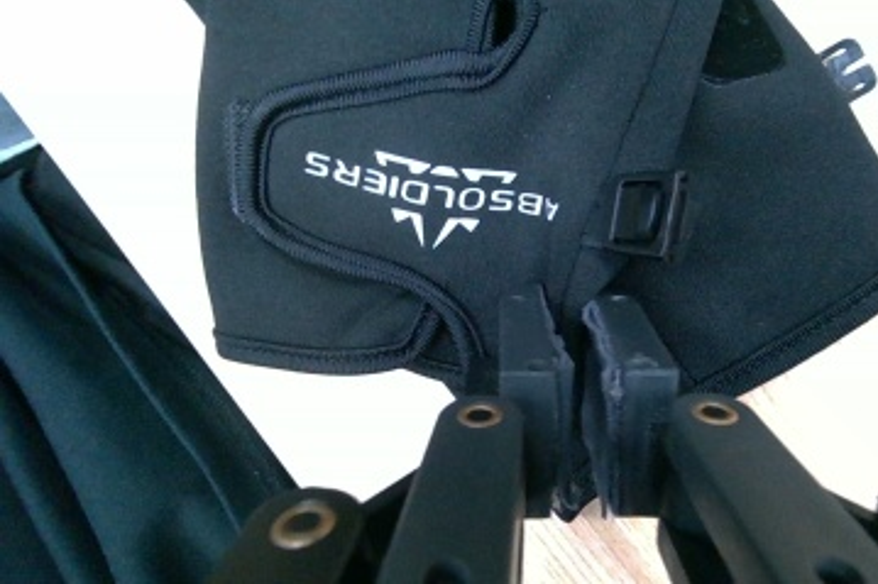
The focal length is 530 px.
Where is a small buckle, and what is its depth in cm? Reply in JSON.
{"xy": [649, 206], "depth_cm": 8.0}
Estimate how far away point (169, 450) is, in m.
0.166
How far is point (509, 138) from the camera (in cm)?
8.2
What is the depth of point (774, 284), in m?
0.085
